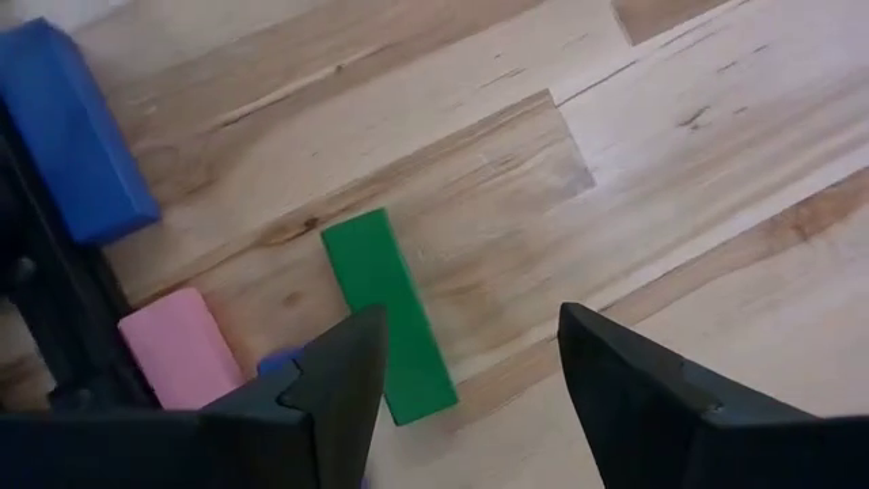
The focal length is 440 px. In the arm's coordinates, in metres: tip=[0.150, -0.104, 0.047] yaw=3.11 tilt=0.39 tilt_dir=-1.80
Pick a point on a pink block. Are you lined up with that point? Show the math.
Pink block: at (182, 353)
Going straight down, the gripper lands at: (449, 300)
Error right in the picture ~ -0.100 m
Error up in the picture ~ -0.017 m
Picture right, in the arm's axes = (cos(yaw), sin(yaw)) = (cos(3.11), sin(3.11)) = (-1.000, 0.032)
Picture up, in the arm's axes = (-sin(yaw), cos(yaw)) = (-0.032, -1.000)
Move = error right * picture right + error up * picture up = -0.100 * (-1.000, 0.032) + (-0.017) * (-0.032, -1.000) = (0.101, 0.014) m
New position = tip + move = (0.150, -0.104) + (0.101, 0.014) = (0.251, -0.090) m
Distance to move = sqrt(0.101**2 + 0.014**2) = 0.102 m
Lined up (within 0.02 m)? 0.102 >= 0.02, so no
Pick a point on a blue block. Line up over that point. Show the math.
Blue block: at (49, 90)
Going straight down, the gripper lands at: (449, 300)
Error right in the picture ~ -0.143 m
Error up in the picture ~ 0.078 m
Picture right, in the arm's axes = (cos(yaw), sin(yaw)) = (cos(3.11), sin(3.11)) = (-1.000, 0.032)
Picture up, in the arm's axes = (-sin(yaw), cos(yaw)) = (-0.032, -1.000)
Move = error right * picture right + error up * picture up = -0.143 * (-1.000, 0.032) + 0.078 * (-0.032, -1.000) = (0.141, -0.083) m
New position = tip + move = (0.150, -0.104) + (0.141, -0.083) = (0.291, -0.187) m
Distance to move = sqrt(0.141**2 + (-0.083)**2) = 0.164 m
Lined up already (within 0.02 m)? 0.164 >= 0.02, so no
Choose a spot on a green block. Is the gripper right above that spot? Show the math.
Green block: at (370, 266)
Going straight down, the gripper lands at: (449, 300)
Error right in the picture ~ -0.030 m
Error up in the picture ~ 0.014 m
Picture right, in the arm's axes = (cos(yaw), sin(yaw)) = (cos(3.11), sin(3.11)) = (-1.000, 0.032)
Picture up, in the arm's axes = (-sin(yaw), cos(yaw)) = (-0.032, -1.000)
Move = error right * picture right + error up * picture up = -0.030 * (-1.000, 0.032) + 0.014 * (-0.032, -1.000) = (0.030, -0.015) m
New position = tip + move = (0.150, -0.104) + (0.030, -0.015) = (0.180, -0.119) m
Distance to move = sqrt(0.030**2 + (-0.015)**2) = 0.034 m
Lined up (within 0.02 m)? 0.034 >= 0.02, so no
